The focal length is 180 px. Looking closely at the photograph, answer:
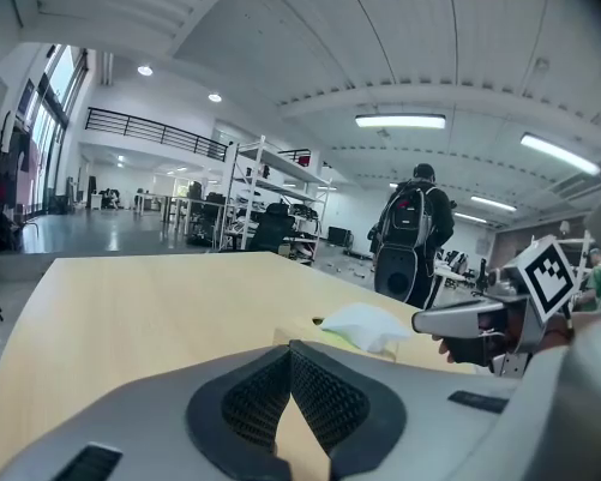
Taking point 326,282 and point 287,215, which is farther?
point 287,215

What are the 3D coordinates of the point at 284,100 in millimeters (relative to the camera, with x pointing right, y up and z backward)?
(-214, 2295, -2572)

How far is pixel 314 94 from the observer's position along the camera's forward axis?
2.317 metres

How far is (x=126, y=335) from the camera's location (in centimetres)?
20.2

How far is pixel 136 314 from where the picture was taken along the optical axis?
10.21 inches

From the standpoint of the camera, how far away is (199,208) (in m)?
4.143

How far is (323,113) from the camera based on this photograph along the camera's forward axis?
2.802m

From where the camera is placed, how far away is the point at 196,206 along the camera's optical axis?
13.398 ft

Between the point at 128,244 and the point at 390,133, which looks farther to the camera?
the point at 390,133

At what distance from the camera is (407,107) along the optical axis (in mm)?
2070

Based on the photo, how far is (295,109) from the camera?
8.599ft

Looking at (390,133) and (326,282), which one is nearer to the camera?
(326,282)

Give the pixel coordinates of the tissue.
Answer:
[367, 324]

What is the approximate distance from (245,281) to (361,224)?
5267 millimetres

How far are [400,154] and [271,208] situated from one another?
3.164 metres

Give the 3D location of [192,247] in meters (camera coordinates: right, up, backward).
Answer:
(-1.602, -0.088, -2.418)

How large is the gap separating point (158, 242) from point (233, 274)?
8.358 feet

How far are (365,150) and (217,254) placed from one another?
4.126m
